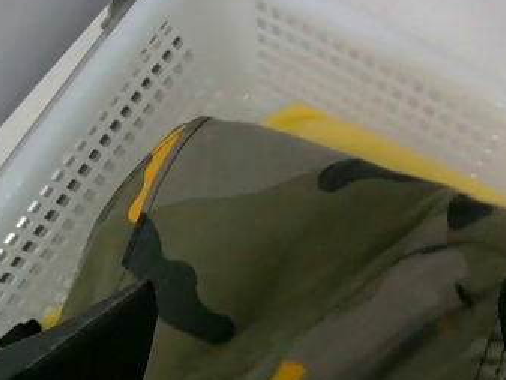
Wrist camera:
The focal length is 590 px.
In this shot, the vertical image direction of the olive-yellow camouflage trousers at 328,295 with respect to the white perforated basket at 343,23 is down.
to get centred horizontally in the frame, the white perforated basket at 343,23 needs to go left.
